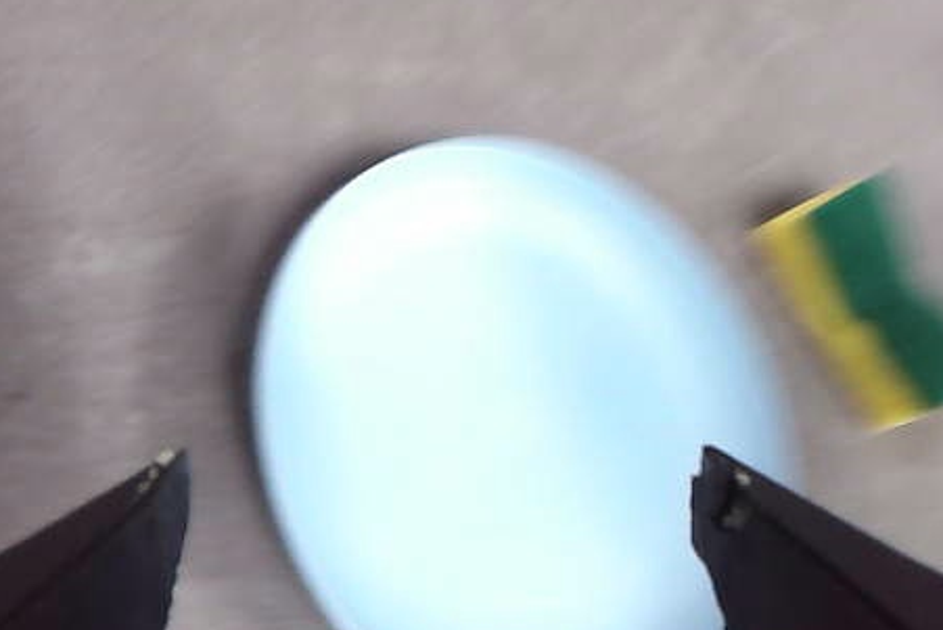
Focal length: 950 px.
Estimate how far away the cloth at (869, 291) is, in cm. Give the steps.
Actual size ≈ 10.2 cm
Edge pixels: (811, 199), (941, 404)
Size in the image = √((941 - 811)² + (404 - 199)²) = 243 px
Distance from the camera = focal length × actual size / size in the image = 950 × 10.2 / 243 = 39.9 cm
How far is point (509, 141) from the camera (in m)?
0.39
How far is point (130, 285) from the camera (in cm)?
29.0
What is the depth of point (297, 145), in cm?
33.9
